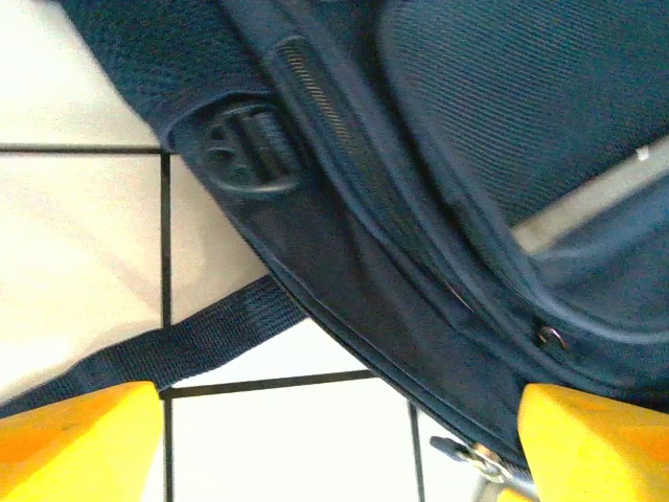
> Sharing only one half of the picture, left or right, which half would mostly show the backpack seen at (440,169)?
right
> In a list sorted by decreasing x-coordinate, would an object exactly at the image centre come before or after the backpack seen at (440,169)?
after
